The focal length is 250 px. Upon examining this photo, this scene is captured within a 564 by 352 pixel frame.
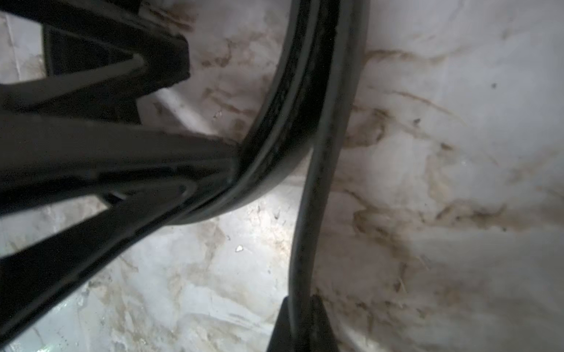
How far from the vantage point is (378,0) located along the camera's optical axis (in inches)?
3.14

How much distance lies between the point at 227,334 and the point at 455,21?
15.4cm

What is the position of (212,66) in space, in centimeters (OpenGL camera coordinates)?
(-3.2, 4.7, -11.6)

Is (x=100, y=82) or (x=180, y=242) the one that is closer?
(x=100, y=82)

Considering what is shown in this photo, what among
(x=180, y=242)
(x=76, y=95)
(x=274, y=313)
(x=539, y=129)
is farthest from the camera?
(x=180, y=242)

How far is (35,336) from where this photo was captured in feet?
0.764

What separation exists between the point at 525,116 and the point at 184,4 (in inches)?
5.58

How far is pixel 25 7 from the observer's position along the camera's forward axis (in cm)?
6.5

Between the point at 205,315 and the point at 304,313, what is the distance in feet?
0.254

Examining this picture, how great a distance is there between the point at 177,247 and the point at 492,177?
14.3 cm

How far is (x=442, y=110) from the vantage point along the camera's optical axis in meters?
0.075

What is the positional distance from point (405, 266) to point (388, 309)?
0.056 feet

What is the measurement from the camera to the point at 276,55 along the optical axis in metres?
0.100

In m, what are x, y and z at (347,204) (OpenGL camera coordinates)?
(0.025, -0.010, -0.092)

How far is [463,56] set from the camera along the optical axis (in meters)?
0.070

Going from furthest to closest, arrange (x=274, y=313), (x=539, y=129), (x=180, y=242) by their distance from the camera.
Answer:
(x=180, y=242) > (x=274, y=313) > (x=539, y=129)

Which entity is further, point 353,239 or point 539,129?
point 353,239

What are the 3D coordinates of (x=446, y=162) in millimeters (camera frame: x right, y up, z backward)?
(54, 4, -76)

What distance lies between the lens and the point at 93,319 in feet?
0.610

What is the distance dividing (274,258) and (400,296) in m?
0.052

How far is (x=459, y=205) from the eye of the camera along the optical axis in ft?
0.247

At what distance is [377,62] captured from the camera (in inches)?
3.23
